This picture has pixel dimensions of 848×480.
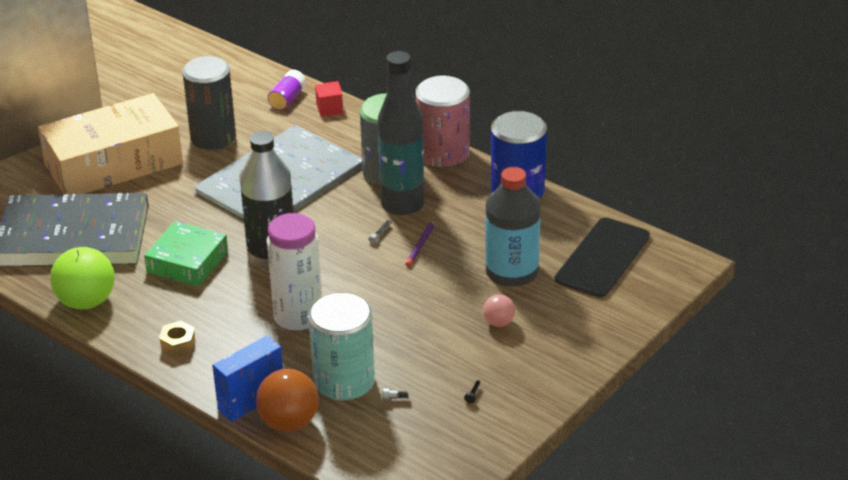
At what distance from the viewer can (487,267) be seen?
7.467ft

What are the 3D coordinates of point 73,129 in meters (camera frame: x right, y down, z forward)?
(-0.486, -0.153, 2.453)

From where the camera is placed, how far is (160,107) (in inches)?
98.16

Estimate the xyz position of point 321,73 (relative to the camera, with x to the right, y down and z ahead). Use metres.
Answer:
(-0.245, -0.397, 4.222)

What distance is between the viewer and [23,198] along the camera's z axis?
239.8 centimetres

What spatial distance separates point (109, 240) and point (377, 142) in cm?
38.2

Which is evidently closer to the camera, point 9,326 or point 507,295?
point 507,295

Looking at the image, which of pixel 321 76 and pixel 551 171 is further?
pixel 321 76

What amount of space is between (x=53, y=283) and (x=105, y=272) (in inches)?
2.60

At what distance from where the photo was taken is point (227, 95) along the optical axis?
2477mm

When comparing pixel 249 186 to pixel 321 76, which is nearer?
pixel 249 186

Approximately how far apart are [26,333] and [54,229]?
1.196m

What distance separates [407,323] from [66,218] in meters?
0.498

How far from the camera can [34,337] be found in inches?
136.78

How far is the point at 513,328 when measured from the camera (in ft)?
7.223

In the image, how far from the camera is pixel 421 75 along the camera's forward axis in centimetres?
420.8

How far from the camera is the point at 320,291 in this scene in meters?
2.190
